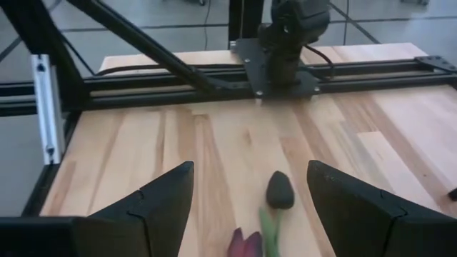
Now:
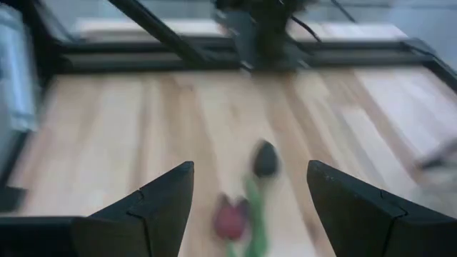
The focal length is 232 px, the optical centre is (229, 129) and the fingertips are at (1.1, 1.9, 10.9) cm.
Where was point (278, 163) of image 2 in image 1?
[293, 193]
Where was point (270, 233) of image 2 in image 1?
out of view
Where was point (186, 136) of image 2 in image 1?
[201, 166]
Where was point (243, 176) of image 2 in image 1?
[258, 210]
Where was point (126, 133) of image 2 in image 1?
[143, 166]
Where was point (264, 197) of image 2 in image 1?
[280, 230]
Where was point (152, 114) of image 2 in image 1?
[167, 145]
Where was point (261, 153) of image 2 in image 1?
[274, 182]
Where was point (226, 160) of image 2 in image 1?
[240, 192]
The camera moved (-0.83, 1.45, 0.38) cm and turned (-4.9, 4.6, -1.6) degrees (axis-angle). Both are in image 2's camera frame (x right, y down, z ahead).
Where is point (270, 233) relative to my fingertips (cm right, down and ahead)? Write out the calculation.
Match in image 1: out of view, so can't triangulate
Estimated depth ≈ 25.2 cm
Right of the camera ≈ 4.6 cm
Down from the camera ≈ 11.4 cm
Offset = (right, down, depth) - fingertips = (4.6, 11.4, 25.2) - (1.1, 1.9, 10.9) = (3.5, 9.5, 14.3) cm
Between the fingers? no
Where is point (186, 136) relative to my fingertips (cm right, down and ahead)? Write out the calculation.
Match in image 1: (201, 166)
Lens distortion: small
Without the rotation = (201, 166) rotated by (4.9, -4.6, 1.6) degrees = (181, 145)
Disparity in y = 145 - 136 = 9 px, too small to triangulate
Estimated depth ≈ 32.0 cm
Right of the camera = (x - centre x) * depth / focal length = (186 - 229) * 32.0 / 232 = -5.9 cm
Down from the camera = (y - centre y) * depth / focal length = (136 - 129) * 32.0 / 232 = 1.0 cm
Offset = (right, down, depth) - fingertips = (-5.9, 1.0, 32.0) - (1.1, 1.9, 10.9) = (-7.0, -0.9, 21.1) cm
Between the fingers? no
